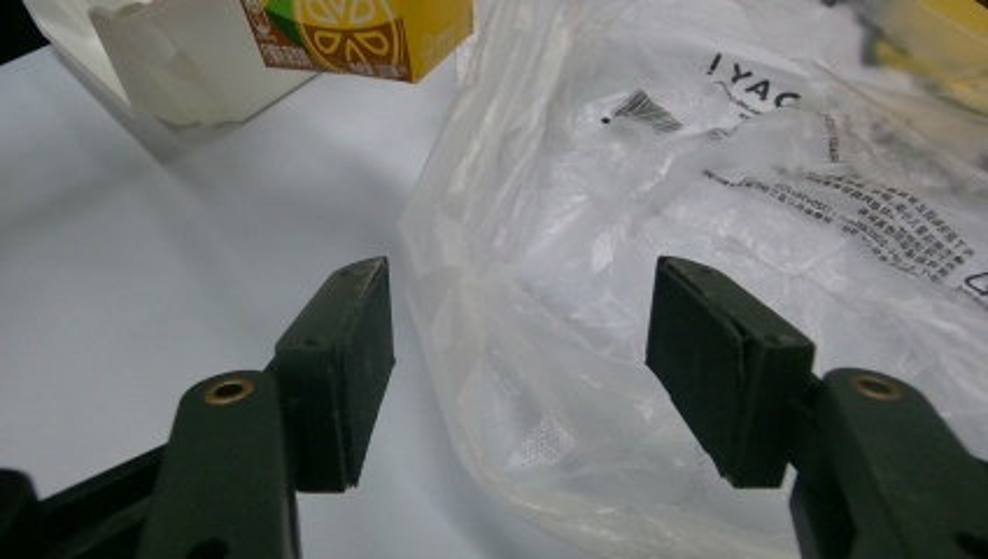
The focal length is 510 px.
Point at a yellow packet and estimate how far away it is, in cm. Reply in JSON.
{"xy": [385, 40], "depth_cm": 14.7}
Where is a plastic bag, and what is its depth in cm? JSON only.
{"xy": [646, 140], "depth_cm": 24.9}
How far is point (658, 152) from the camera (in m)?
0.242
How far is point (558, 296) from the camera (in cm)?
20.3
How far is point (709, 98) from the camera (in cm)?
26.3
